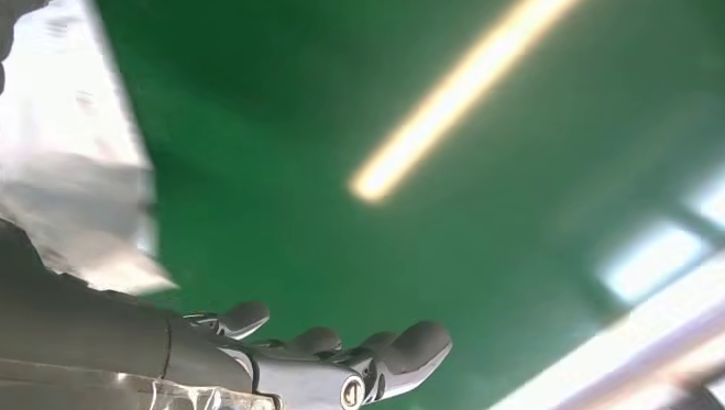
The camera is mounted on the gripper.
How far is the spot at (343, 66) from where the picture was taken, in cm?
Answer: 22.2 cm
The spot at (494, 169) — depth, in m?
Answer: 0.249 m
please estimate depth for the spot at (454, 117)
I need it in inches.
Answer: 9.2 in
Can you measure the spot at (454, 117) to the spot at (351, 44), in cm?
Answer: 6.1 cm
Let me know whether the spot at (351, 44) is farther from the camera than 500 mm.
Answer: No
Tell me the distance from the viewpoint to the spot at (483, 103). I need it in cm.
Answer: 23.2 cm
